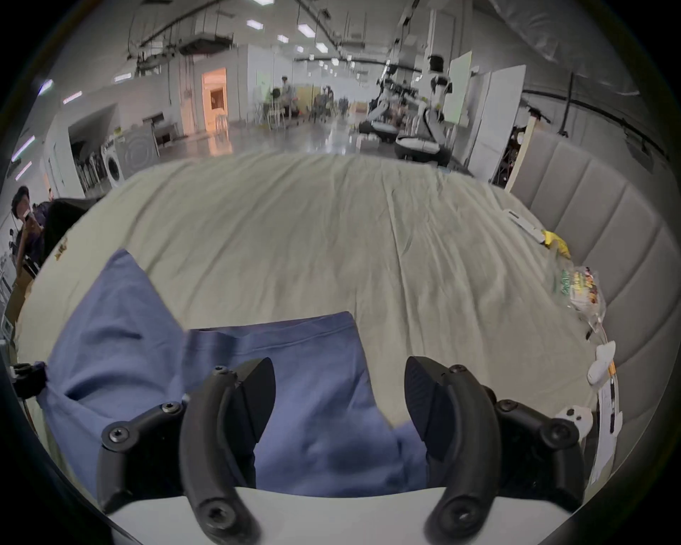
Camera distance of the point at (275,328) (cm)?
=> ~19.4 centimetres
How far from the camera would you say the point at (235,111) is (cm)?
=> ~448.5 centimetres
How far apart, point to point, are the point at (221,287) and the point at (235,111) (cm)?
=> ~743.4 centimetres
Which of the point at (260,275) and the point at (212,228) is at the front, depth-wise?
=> the point at (260,275)
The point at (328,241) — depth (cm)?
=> ~29.6 centimetres
